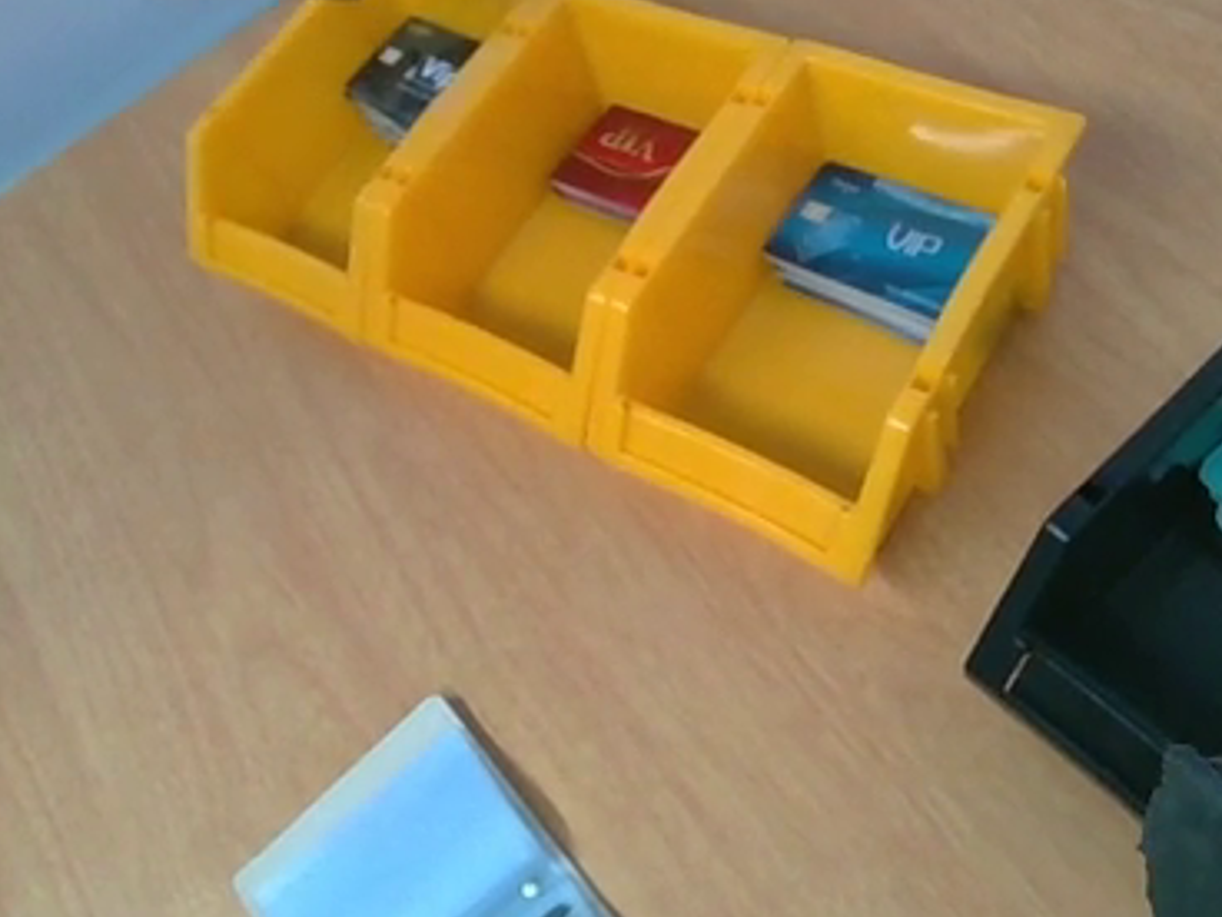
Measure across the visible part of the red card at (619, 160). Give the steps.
Actual span ≈ 5.3 cm
Edge pixels: (587, 204), (653, 117)
Span in the image = √((653 - 587)² + (204 - 117)²) = 109 px
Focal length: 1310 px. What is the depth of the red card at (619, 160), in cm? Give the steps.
Distance from the camera = focal length · actual span / span in the image = 1310 · 5.3 / 109 = 63.7 cm
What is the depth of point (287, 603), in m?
0.548
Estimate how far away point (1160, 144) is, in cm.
53.6
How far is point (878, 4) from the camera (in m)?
0.625
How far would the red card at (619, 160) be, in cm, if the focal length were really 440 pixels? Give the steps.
Distance from the camera = focal length · actual span / span in the image = 440 · 5.3 / 109 = 21.4 cm
